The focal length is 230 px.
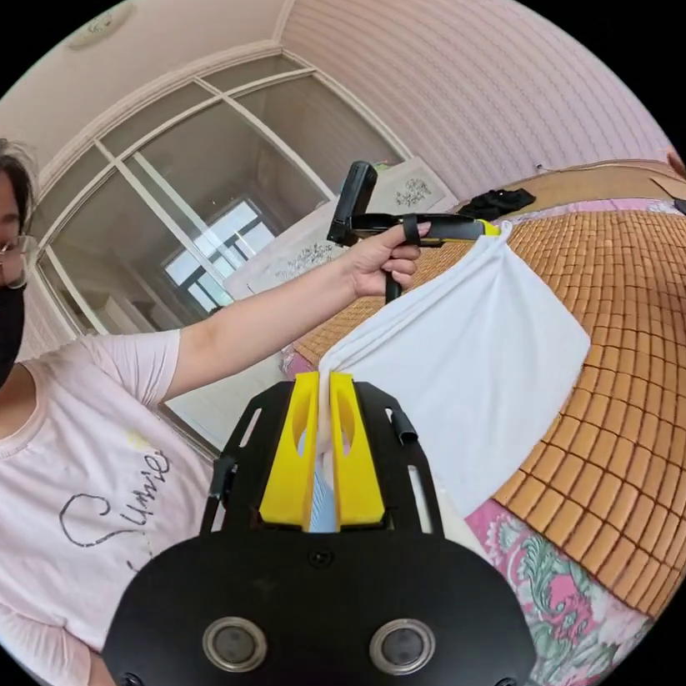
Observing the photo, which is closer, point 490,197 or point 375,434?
point 375,434

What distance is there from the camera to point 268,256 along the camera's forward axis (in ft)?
4.197

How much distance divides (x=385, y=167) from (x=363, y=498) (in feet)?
7.162

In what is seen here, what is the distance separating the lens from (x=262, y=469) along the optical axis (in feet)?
0.205

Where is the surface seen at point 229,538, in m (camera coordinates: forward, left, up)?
(0.038, 0.026, -0.046)

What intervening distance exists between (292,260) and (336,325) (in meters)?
0.579

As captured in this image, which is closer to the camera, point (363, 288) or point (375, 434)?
point (375, 434)

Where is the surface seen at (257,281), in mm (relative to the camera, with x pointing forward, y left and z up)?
(1263, 481, 360)

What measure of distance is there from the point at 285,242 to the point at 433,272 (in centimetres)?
89.9

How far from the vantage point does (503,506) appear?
0.164 meters

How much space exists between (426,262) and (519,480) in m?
0.912

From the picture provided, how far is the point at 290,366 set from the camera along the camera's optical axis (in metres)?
1.021

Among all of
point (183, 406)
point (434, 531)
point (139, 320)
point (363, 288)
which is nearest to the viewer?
point (434, 531)

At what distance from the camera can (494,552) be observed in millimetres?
135

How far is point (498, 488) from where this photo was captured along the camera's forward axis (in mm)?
178

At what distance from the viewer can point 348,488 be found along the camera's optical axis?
60 mm

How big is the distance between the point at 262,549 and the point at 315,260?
55.97 inches

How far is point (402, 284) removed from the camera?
0.290m

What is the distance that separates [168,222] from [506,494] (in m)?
1.736

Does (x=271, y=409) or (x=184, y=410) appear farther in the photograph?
(x=184, y=410)

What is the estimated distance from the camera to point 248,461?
0.065m

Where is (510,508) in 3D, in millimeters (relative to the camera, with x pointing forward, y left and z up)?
(157, -168, -151)

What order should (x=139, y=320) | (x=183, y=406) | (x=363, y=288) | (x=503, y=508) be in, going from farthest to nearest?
(x=139, y=320), (x=183, y=406), (x=363, y=288), (x=503, y=508)
